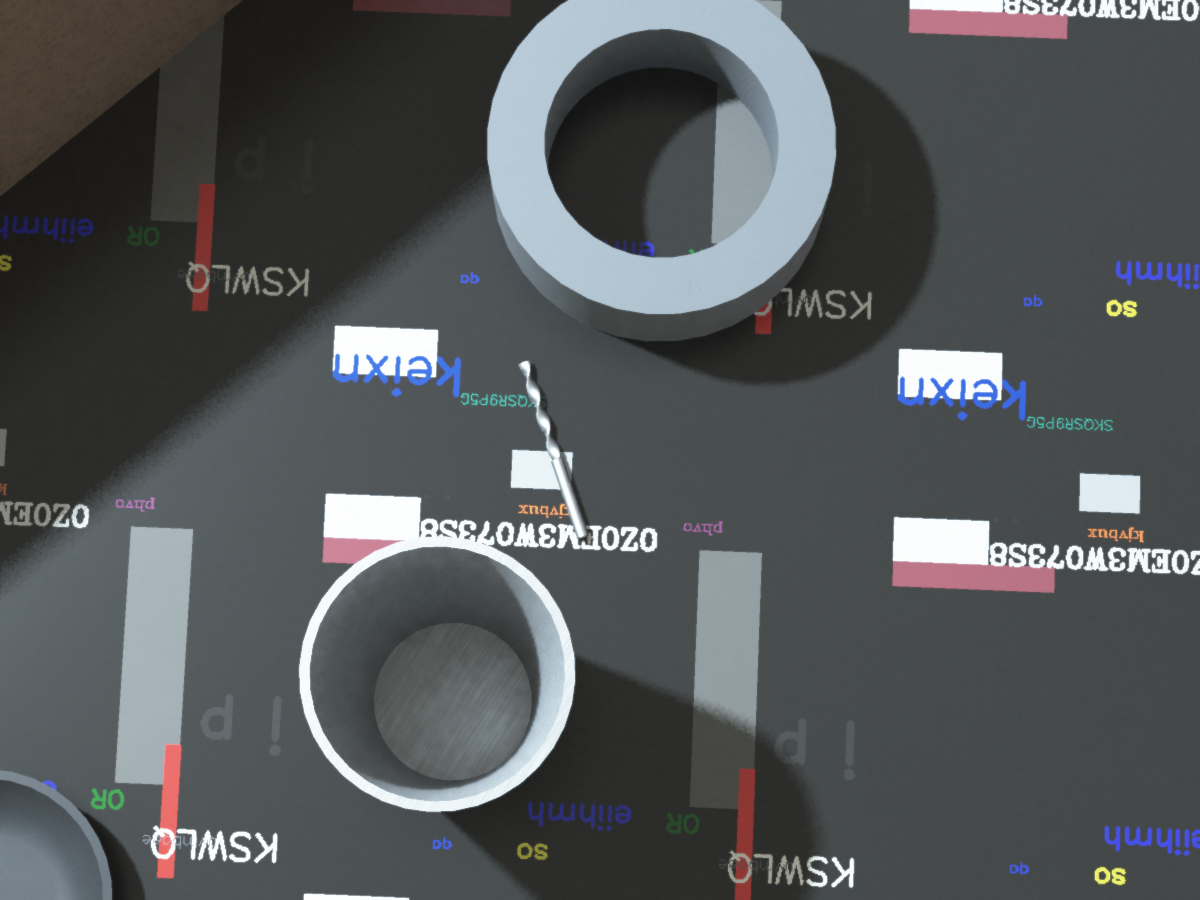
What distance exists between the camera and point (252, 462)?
117.0 centimetres

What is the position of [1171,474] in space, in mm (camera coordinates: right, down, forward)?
(190, 8, 1168)

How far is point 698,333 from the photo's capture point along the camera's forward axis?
1.17 metres

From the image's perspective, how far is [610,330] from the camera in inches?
46.06

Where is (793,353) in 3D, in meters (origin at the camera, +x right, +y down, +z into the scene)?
(0.065, -0.032, 1.175)

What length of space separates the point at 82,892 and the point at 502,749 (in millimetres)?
144

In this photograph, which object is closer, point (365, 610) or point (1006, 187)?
point (365, 610)

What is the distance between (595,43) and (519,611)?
7.44 inches

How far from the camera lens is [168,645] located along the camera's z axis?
3.809 feet

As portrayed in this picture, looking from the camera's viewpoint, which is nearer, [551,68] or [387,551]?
[387,551]

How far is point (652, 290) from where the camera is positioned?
113.0 centimetres

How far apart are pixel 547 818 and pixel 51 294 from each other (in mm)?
242

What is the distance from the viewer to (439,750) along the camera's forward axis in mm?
1151

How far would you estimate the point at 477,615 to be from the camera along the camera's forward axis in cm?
114.1

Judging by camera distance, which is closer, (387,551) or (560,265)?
(387,551)

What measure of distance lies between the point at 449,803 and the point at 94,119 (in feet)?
0.94

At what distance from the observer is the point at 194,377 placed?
3.854ft

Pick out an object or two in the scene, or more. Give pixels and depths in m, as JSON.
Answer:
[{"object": "cup", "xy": [437, 674], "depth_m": 1.155}]
